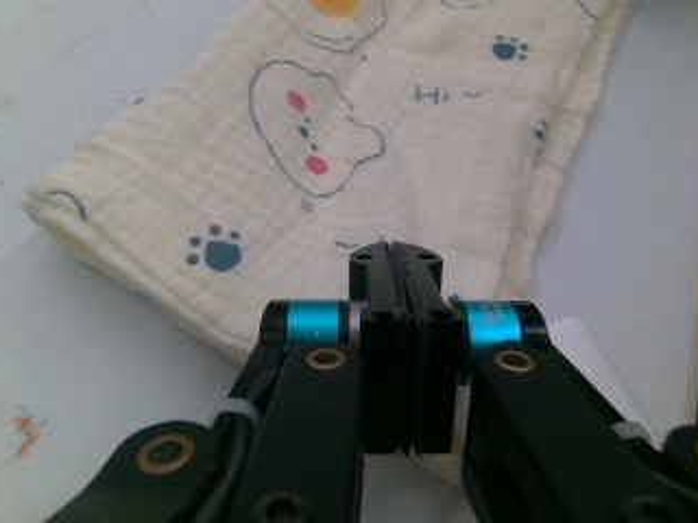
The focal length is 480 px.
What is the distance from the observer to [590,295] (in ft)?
0.482

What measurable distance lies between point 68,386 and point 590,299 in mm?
153

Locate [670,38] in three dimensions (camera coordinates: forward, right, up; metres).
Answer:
(0.229, 0.156, 0.108)

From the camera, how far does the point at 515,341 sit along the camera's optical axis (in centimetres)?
8.1

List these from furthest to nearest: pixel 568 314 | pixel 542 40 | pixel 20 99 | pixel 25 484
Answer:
1. pixel 542 40
2. pixel 20 99
3. pixel 568 314
4. pixel 25 484

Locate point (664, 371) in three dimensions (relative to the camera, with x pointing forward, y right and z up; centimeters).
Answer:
(13.4, 9.0, -3.1)

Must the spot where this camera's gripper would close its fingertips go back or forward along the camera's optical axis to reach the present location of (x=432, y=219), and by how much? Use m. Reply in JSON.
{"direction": "forward", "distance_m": 0.046}

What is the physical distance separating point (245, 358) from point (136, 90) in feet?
0.457

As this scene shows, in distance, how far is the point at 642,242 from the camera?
15.9 cm

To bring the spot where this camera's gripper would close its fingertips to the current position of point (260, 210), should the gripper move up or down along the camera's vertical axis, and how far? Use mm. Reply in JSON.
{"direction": "up", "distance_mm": 24}

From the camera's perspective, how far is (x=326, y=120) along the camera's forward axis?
0.182 metres

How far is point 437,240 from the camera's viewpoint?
151 millimetres

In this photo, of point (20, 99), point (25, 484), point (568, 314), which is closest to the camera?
point (25, 484)

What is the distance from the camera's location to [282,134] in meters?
0.173

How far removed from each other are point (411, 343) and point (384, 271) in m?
0.019

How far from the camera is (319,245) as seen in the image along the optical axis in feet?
0.484

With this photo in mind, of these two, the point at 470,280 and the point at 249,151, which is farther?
the point at 249,151

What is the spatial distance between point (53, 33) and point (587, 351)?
0.840ft

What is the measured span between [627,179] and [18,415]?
8.20 inches

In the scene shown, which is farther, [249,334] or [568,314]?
[568,314]

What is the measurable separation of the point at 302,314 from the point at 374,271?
1.9 cm

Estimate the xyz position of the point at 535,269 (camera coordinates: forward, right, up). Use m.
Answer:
(0.150, 0.059, -0.002)

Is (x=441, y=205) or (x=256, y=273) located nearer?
(x=256, y=273)

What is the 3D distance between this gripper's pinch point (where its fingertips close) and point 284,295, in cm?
3.0

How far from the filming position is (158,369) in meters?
0.129

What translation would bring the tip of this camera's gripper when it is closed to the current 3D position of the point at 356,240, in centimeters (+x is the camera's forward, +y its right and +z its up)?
(3.7, -0.6, 1.4)

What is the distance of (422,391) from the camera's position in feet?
0.262
